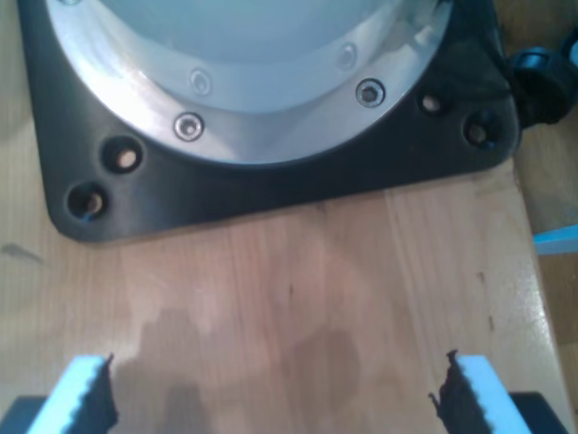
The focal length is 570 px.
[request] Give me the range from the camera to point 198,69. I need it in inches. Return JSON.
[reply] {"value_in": 4.6}
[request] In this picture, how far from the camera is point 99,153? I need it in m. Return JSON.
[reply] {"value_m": 0.177}
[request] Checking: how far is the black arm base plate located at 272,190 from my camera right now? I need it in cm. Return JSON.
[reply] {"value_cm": 17.7}
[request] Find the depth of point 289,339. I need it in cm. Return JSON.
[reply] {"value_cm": 17.7}
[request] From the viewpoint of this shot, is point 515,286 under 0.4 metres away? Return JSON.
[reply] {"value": true}
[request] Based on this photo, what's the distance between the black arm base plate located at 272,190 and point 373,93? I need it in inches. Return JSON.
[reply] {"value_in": 1.7}
